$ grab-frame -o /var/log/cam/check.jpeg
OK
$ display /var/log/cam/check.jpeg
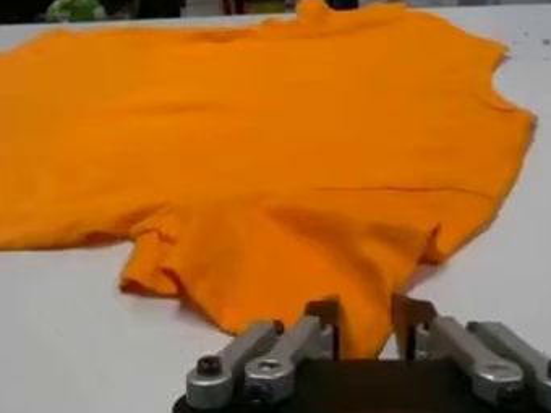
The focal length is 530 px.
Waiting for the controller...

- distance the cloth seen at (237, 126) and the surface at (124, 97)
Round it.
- ~5 in
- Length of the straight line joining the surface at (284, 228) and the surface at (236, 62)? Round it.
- ~12 in
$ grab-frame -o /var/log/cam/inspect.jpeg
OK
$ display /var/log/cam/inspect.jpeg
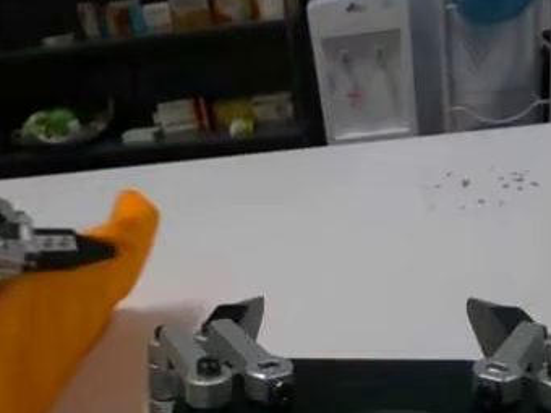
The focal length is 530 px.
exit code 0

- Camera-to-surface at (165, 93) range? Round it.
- ~85 in
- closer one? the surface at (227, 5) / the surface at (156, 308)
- the surface at (156, 308)
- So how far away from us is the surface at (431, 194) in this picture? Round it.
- ~21 in
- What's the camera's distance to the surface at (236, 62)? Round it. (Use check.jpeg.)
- ~21 in
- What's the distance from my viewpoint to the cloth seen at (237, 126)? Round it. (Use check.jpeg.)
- ~16 in
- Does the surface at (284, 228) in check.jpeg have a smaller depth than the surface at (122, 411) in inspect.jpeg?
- yes
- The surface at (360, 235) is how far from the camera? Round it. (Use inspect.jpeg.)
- ~19 in
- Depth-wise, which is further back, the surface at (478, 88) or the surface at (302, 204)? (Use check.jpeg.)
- the surface at (478, 88)
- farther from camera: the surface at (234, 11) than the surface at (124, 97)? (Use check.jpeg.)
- yes
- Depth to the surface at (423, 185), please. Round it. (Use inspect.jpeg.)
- ~22 in
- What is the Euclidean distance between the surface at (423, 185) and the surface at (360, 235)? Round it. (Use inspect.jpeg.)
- ~5 in
